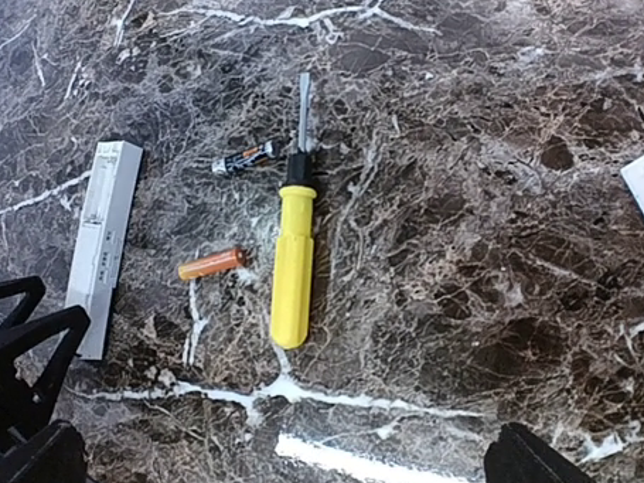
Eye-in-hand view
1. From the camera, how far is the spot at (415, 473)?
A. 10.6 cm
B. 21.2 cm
B.
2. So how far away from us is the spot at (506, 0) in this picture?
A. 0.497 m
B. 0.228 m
B.
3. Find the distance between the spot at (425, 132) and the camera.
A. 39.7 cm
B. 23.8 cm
B.
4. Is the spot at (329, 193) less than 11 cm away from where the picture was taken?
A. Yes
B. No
B.
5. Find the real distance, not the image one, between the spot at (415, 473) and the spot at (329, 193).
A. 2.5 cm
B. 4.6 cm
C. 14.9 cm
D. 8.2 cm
C.
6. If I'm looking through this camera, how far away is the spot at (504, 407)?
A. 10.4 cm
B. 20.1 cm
B.
